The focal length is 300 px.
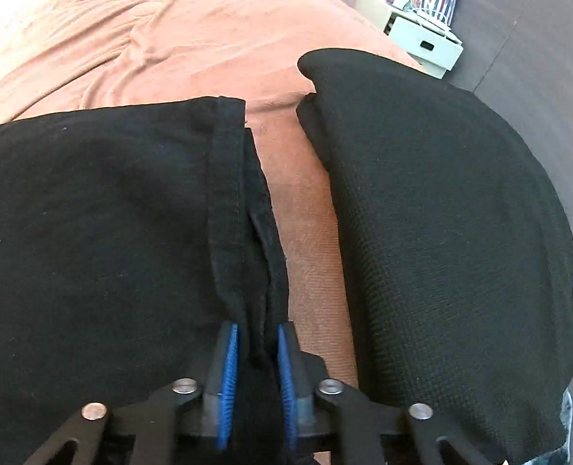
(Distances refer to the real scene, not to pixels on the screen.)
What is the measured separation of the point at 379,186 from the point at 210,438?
0.159 meters

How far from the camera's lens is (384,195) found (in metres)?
0.176

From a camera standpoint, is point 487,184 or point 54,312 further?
point 487,184

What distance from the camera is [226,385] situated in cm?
8.2

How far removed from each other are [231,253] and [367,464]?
0.118 m

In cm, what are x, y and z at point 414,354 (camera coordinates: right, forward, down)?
(6.0, 12.4, 5.4)

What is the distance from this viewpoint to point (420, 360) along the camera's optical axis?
122 mm

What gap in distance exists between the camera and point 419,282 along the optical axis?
0.481ft

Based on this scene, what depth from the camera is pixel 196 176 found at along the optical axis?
175mm

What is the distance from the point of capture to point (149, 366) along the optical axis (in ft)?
0.401

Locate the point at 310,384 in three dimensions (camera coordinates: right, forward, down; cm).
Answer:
(0.8, 8.2, 4.4)

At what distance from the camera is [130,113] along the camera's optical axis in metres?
0.201

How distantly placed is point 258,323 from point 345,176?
0.336ft

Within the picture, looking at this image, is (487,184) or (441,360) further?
(487,184)

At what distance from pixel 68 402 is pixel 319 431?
124 mm

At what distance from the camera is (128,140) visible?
0.185 m

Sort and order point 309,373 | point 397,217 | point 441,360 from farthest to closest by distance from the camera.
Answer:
point 397,217
point 441,360
point 309,373
